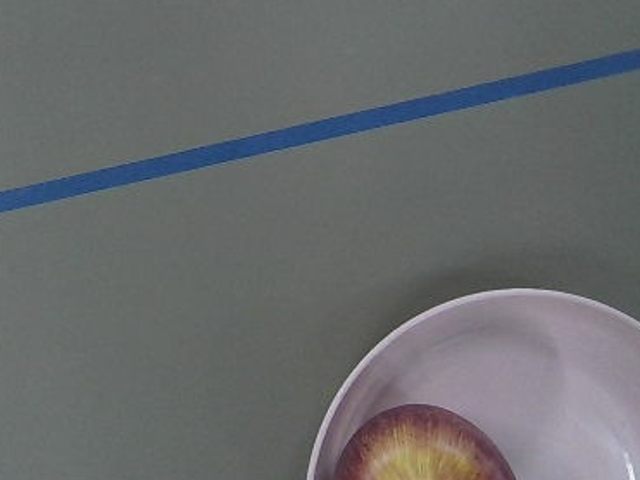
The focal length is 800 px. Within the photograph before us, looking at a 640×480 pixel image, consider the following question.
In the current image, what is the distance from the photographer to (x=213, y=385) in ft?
1.275

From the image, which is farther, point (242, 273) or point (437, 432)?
point (242, 273)

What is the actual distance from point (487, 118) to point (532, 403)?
140 millimetres

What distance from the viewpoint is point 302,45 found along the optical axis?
0.400m

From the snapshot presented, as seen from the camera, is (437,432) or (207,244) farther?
(207,244)

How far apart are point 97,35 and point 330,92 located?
0.120 metres

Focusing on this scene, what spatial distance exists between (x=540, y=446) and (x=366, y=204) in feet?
0.467

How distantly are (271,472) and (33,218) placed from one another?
0.170 meters

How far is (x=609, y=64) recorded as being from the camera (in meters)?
0.410

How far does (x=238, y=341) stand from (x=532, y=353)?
0.141 meters

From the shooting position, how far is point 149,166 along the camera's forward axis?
1.284 feet

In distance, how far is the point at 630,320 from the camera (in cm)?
37.7

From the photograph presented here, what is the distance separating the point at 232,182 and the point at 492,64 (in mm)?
143

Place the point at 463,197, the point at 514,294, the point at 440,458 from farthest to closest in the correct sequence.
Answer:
the point at 463,197
the point at 514,294
the point at 440,458

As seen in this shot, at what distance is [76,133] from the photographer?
1.278 feet

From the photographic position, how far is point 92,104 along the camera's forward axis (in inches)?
15.38

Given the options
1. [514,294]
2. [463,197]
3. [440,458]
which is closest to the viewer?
[440,458]

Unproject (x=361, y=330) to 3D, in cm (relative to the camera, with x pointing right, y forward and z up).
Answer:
(2.0, 39.5, -4.4)

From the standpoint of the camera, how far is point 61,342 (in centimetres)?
38.4

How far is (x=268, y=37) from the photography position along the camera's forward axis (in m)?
0.399

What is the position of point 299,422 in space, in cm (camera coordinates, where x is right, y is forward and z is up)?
(-1.0, 39.1, -8.8)

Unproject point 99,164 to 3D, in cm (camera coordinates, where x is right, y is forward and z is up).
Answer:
(-10.9, 39.0, 3.7)

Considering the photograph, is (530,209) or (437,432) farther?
(530,209)
